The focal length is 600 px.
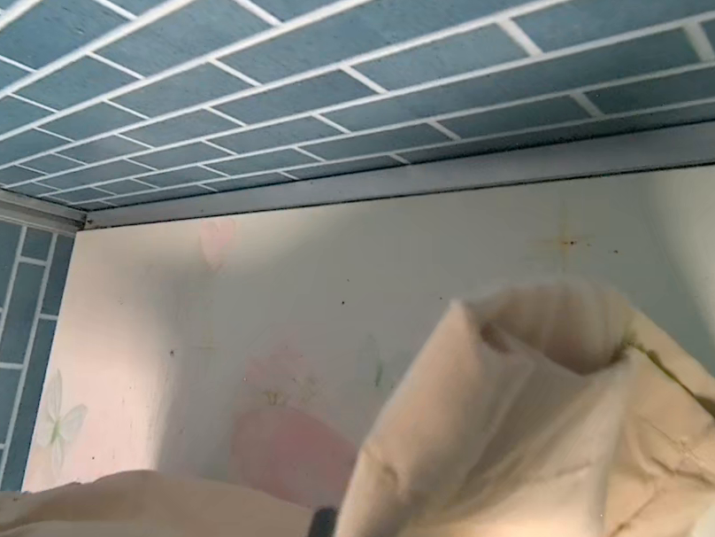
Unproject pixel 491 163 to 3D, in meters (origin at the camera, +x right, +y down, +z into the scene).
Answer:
(0.089, -0.067, 0.394)

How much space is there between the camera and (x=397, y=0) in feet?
0.81

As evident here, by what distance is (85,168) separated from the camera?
583mm

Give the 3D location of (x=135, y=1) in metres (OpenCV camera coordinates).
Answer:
(-0.109, -0.123, 0.276)

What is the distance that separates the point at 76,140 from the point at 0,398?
0.42 meters

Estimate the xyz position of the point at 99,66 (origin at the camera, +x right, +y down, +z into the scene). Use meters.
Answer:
(-0.161, -0.118, 0.355)

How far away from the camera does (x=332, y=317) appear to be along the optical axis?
1.506 ft

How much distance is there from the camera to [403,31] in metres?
0.27

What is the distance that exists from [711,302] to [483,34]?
166 mm

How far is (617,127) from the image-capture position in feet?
1.12

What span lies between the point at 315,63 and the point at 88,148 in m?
0.30

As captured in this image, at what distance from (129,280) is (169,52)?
38.1 centimetres

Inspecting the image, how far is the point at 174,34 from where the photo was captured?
0.30 metres

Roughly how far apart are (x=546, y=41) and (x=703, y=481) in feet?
0.64

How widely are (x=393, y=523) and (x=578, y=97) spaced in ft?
0.92

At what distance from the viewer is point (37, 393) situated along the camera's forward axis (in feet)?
2.56

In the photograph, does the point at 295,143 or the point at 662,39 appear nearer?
the point at 662,39

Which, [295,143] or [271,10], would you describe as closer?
[271,10]

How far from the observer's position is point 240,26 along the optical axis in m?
0.29

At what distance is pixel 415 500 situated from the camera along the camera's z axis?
9.2 centimetres
